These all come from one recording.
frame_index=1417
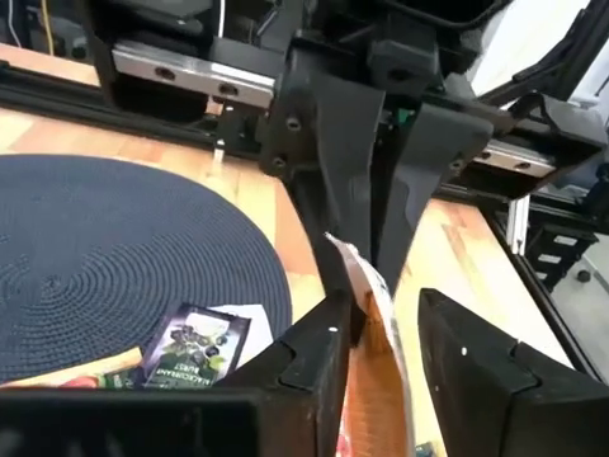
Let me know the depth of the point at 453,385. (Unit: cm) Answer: 8.1
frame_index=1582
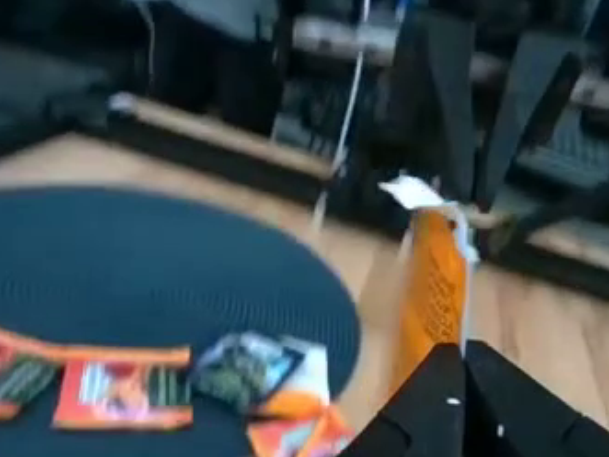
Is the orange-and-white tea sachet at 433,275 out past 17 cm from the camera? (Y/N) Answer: N
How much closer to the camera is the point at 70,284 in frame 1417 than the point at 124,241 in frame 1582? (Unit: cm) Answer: 21.6
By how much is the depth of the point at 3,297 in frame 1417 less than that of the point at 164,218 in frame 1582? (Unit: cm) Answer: 29.4
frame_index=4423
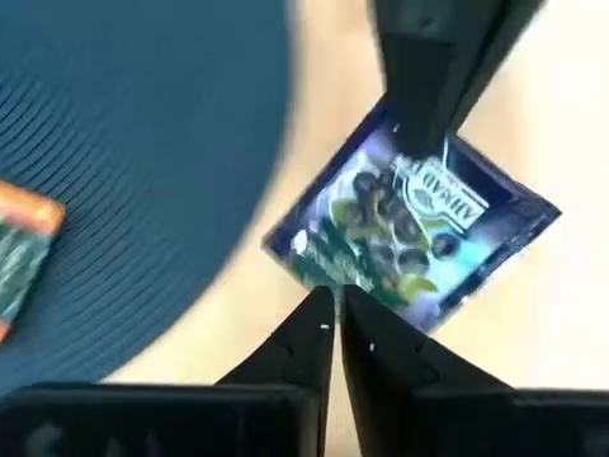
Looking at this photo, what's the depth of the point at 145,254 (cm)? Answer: 18.8
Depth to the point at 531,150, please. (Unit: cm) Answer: 22.2
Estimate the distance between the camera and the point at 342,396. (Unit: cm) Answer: 18.5
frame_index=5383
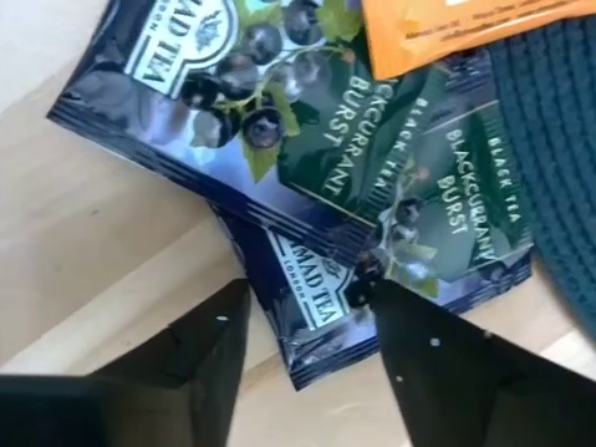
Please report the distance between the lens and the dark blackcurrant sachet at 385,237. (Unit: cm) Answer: 9.1
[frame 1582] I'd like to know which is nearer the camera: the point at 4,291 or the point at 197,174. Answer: point at 4,291
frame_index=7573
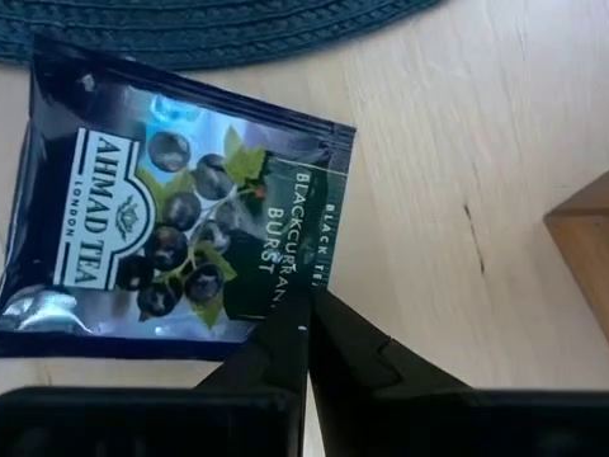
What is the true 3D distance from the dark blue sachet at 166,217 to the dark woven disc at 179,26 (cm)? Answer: 4.5
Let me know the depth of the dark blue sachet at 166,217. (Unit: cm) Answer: 8.7
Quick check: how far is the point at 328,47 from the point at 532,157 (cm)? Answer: 6.2
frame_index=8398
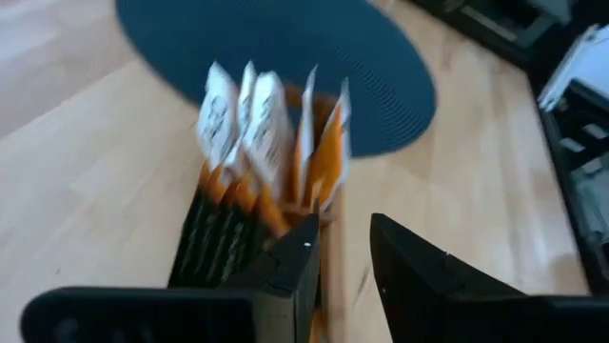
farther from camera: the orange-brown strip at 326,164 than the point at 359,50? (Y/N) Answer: N
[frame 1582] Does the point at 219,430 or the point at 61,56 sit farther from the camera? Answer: point at 61,56
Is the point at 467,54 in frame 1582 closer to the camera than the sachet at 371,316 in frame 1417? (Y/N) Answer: N
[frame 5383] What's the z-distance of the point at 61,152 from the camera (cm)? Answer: 7.4
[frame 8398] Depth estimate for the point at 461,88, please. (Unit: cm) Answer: 45.4
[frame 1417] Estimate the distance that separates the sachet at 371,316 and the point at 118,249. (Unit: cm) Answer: 33.2
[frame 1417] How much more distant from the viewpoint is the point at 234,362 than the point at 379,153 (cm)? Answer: 16.2
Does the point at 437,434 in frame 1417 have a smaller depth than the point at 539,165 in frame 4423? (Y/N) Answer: N
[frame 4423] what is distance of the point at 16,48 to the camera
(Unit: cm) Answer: 20.4
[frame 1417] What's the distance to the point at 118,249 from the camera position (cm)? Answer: 38.3
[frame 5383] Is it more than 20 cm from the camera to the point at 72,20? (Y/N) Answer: N
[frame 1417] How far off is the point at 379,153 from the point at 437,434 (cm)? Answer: 26.5
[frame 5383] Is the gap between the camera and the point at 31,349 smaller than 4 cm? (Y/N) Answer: N
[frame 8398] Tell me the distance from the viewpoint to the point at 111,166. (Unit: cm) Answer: 19.1
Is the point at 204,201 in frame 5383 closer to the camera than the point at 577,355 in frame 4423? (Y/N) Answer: Y
